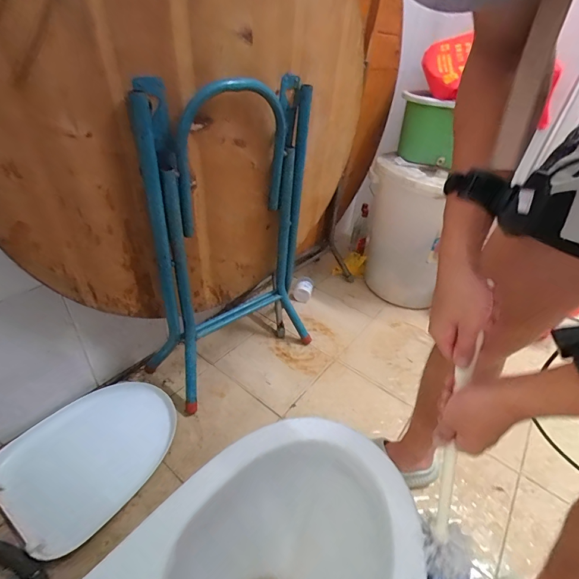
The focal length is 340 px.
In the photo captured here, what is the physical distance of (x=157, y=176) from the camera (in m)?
0.701

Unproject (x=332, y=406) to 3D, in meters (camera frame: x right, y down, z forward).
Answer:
(0.138, 0.381, 1.113)

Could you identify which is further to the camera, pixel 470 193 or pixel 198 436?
pixel 198 436

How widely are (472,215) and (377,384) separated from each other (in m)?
0.911

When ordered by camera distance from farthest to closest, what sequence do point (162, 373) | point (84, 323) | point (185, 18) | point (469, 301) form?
point (162, 373)
point (84, 323)
point (185, 18)
point (469, 301)

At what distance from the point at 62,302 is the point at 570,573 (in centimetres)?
116.7

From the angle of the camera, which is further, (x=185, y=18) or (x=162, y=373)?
(x=162, y=373)

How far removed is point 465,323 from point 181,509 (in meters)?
0.448

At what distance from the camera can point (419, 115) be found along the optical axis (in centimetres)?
140.4

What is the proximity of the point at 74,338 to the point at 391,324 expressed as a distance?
1.171 metres

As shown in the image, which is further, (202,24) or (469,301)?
(202,24)

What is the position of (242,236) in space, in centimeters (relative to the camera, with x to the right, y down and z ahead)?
(-14.3, -16.1, 104.1)

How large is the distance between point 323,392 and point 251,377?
25.1 cm

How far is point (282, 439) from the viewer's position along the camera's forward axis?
1.885ft

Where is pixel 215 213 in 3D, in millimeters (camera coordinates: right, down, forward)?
(-198, -204, 917)

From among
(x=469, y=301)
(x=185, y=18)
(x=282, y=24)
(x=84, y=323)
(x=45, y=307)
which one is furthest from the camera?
(x=84, y=323)

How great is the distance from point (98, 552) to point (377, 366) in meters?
0.949

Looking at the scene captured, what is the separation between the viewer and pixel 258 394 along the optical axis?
113.1cm

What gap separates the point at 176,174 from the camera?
74.2cm

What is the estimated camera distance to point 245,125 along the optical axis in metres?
0.823

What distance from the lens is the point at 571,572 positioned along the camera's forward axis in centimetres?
53.6

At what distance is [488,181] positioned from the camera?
395 mm

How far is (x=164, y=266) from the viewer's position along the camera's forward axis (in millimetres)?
831
